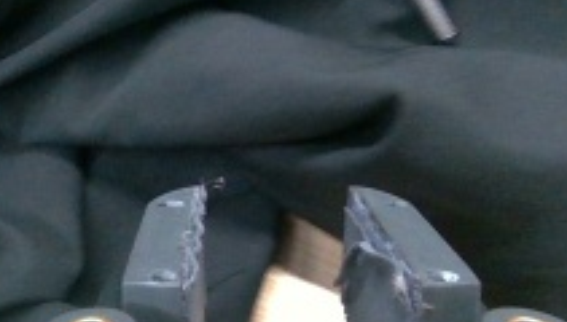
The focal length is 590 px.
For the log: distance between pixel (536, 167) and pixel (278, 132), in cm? About 6.7 cm.
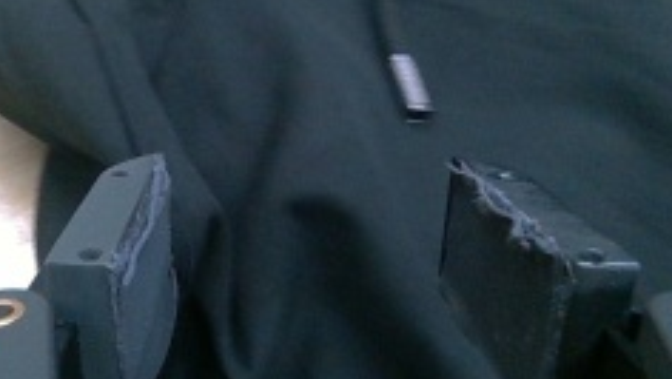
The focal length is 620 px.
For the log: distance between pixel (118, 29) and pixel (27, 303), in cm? About 14.0 cm.
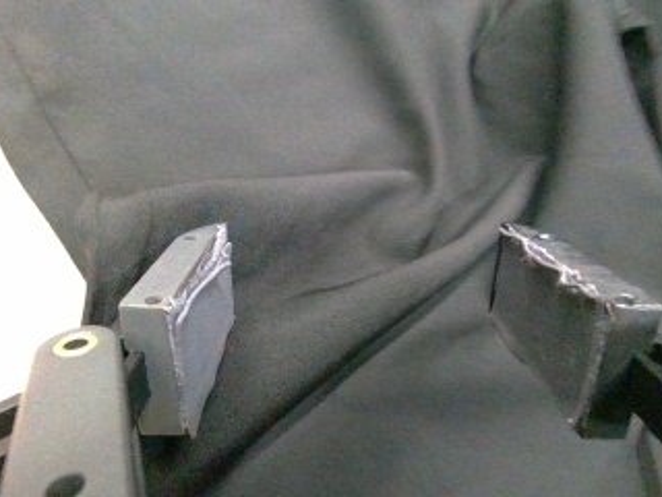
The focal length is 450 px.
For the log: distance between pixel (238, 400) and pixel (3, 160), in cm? About 9.5 cm.
